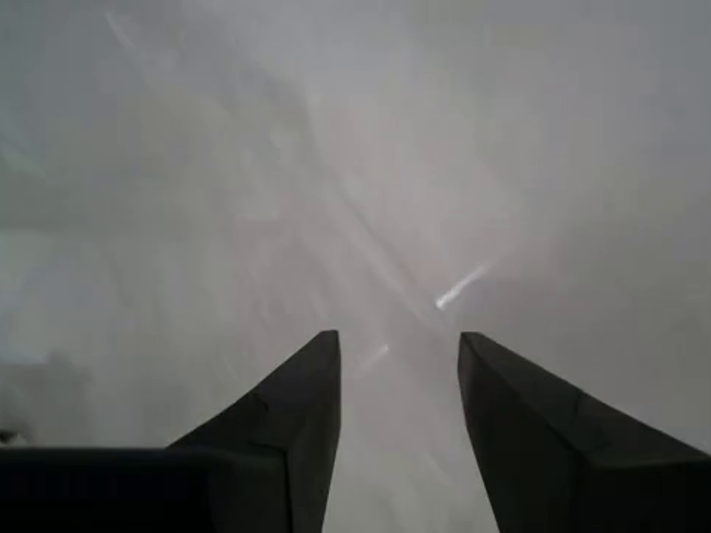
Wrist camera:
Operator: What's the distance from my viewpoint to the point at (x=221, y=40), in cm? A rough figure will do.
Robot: 21 cm.
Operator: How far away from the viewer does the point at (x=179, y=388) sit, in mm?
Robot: 227 mm.
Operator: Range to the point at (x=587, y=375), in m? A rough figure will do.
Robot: 0.15 m.
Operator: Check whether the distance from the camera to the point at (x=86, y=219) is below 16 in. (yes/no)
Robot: Yes.
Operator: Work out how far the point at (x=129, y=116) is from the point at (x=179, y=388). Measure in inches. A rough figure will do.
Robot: 5 in.
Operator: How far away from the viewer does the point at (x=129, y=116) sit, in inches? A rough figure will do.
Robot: 9 in.
